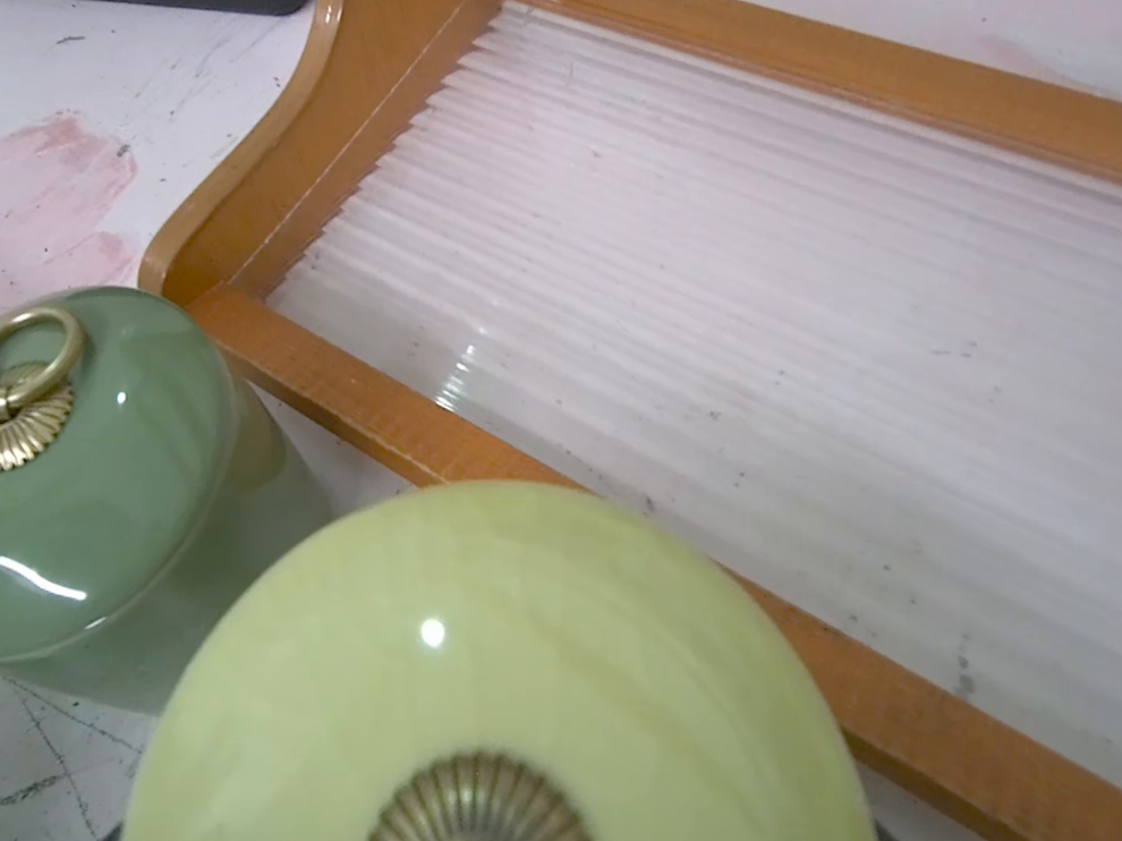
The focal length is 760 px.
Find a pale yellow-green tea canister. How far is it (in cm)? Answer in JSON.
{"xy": [496, 698], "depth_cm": 7.9}
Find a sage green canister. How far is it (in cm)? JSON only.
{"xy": [60, 485], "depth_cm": 13.4}
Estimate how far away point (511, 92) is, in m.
0.282
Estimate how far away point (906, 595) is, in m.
0.182
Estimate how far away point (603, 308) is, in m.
0.233
